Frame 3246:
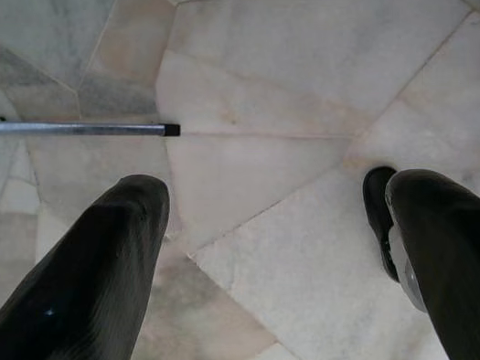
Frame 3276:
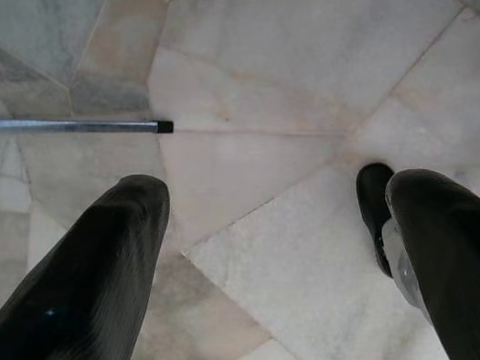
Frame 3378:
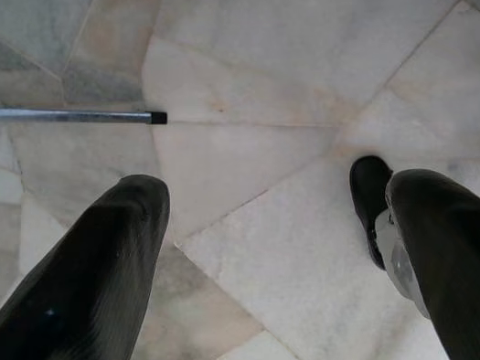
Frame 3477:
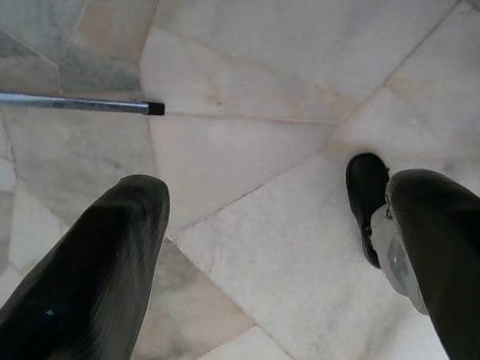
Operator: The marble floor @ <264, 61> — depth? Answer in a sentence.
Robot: The camera is 628 mm from the marble floor @ <264, 61>.
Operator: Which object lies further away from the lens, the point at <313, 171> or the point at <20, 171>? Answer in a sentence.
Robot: It's the point at <20, 171>.
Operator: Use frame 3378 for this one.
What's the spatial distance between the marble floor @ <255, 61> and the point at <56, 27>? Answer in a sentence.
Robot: It's about 391 mm.
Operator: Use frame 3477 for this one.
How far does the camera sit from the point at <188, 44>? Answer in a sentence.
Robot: That's 652 mm.
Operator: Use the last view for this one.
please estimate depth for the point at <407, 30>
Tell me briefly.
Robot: Close to 572 mm.
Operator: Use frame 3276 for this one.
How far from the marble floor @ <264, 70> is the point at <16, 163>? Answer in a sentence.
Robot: I get 558 mm.
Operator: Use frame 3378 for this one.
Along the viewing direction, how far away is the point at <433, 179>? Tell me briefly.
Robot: 90 mm from the camera.
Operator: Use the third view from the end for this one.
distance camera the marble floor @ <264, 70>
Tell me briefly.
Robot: Estimated at 636 mm.
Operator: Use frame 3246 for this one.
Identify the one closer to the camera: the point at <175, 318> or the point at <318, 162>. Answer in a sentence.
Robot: Pretty sure it's the point at <318, 162>.
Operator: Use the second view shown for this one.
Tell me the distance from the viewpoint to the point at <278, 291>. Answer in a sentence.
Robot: The camera is 686 mm from the point at <278, 291>.
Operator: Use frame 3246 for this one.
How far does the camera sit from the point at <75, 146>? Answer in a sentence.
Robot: The depth is 762 mm.
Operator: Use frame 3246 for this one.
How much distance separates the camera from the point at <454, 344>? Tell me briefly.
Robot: Roughly 73 mm from the viewpoint.
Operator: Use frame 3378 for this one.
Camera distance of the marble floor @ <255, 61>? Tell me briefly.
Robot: Looks like 631 mm.
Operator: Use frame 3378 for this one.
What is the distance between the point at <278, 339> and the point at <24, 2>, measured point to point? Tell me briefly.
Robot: Around 803 mm.
